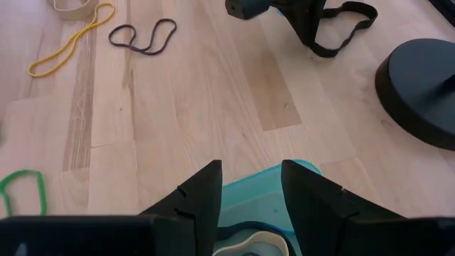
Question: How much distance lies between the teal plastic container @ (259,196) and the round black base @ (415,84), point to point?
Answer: Somewhere around 0.226 metres.

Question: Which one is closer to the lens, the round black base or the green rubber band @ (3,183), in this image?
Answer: Pretty sure it's the green rubber band.

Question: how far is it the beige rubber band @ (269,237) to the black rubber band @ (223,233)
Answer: Straight line: 0.041 metres.

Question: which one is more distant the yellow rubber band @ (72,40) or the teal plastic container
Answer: the yellow rubber band

